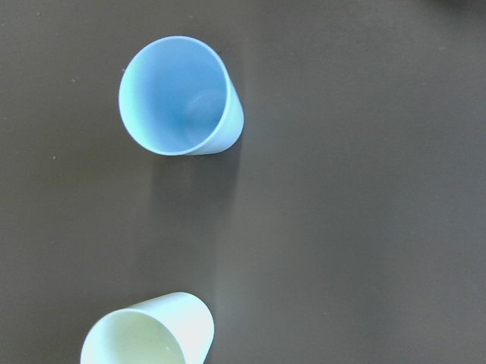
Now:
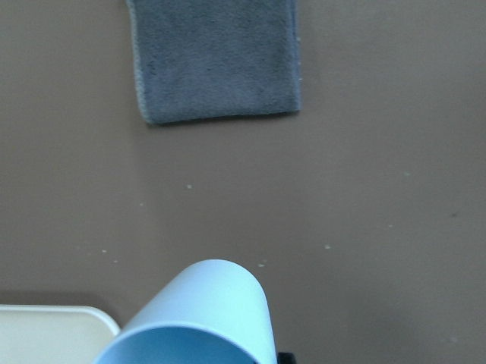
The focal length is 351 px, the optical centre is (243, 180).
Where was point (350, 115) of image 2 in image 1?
out of view
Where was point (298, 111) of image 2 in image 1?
out of view
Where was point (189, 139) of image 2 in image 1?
out of view
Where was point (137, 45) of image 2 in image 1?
out of view
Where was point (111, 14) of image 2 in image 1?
out of view
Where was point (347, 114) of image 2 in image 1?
out of view
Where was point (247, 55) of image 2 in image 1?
out of view
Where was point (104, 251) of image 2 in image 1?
out of view
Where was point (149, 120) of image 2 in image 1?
out of view
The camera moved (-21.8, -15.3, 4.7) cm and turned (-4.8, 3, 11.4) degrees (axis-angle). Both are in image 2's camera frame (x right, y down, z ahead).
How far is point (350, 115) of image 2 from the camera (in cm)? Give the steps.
Same point in image 1: out of view, so can't triangulate
Depth by eye ~ 25.8 cm
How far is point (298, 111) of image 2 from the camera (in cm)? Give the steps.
Same point in image 1: out of view, so can't triangulate
Depth by eye ~ 26.4 cm
